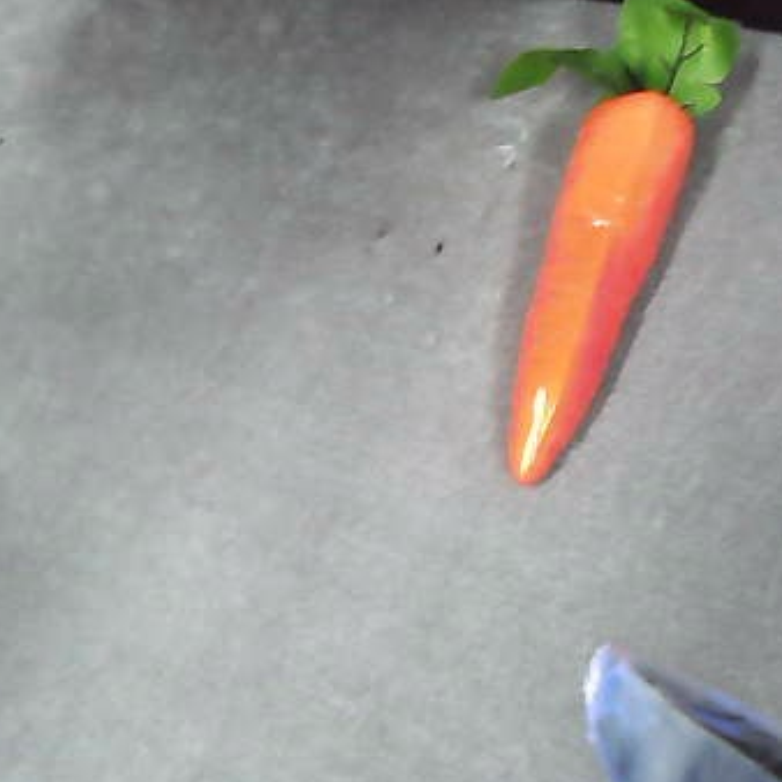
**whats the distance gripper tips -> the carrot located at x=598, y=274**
259 mm from the fingertips.

